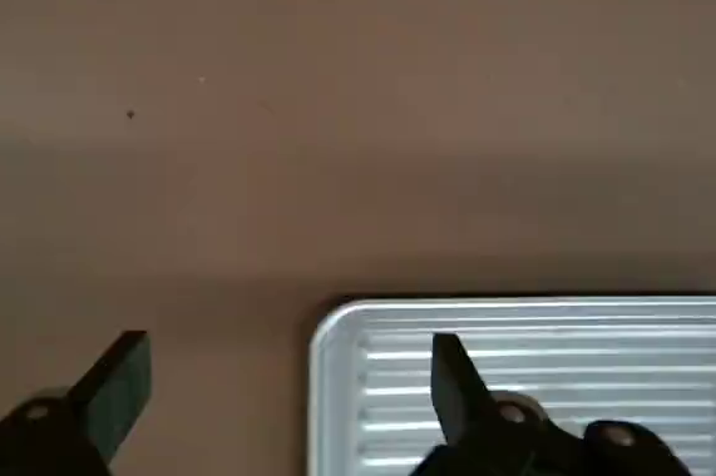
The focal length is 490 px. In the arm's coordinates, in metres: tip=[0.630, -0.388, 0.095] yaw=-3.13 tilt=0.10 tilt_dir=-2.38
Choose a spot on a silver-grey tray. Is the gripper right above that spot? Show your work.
Silver-grey tray: pixel (625, 357)
Where the gripper would land: (292, 269)
Offset right in the picture: about 0.181 m
Offset up in the picture: about -0.052 m
Picture right, in the arm's axes = (cos(yaw), sin(yaw)) = (cos(-3.13), sin(-3.13)) = (-1.000, -0.012)
Picture up, in the arm's axes = (-sin(yaw), cos(yaw)) = (0.012, -1.000)
Move = offset right * picture right + offset up * picture up = 0.181 * (-1.000, -0.012) + (-0.052) * (0.012, -1.000) = (-0.182, 0.050) m
New position = tip + move = (0.630, -0.388) + (-0.182, 0.050) = (0.448, -0.338) m
Distance to move = sqrt((-0.182)^2 + 0.050^2) = 0.189 m
Lined up (within 0.02 m)? 0.189 >= 0.02, so no
